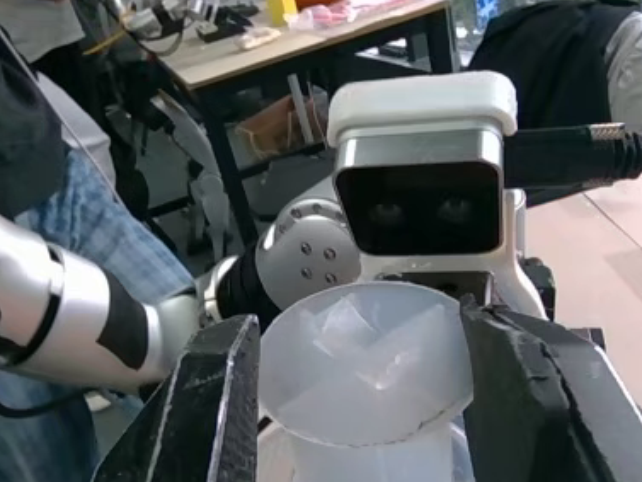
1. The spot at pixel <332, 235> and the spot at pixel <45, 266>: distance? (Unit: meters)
0.134
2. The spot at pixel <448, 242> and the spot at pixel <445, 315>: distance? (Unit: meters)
0.076
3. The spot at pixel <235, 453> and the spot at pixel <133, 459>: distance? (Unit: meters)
0.011
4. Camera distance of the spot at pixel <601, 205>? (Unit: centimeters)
64.7
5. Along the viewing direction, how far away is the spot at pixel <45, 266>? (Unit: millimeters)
305
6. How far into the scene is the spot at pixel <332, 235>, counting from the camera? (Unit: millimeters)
289
